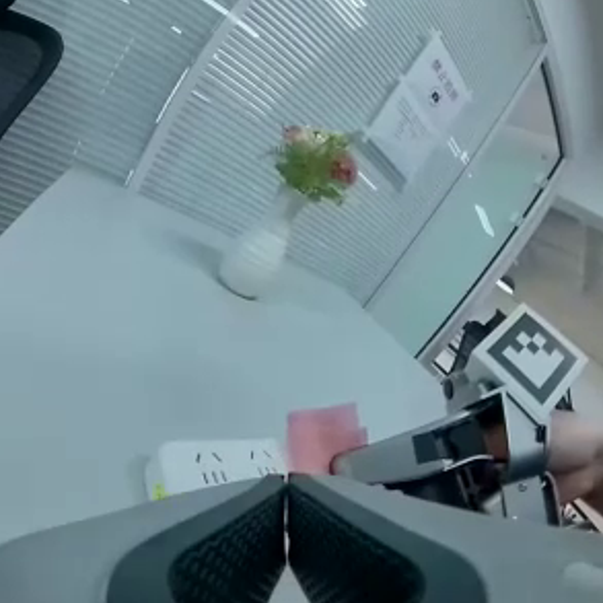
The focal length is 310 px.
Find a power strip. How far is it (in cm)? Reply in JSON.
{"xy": [219, 464], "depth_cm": 18.4}
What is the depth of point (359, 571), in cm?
6.7
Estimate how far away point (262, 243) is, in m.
0.52
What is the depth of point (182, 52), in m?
0.62
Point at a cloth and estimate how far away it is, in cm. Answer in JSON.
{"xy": [324, 431], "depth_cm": 22.0}
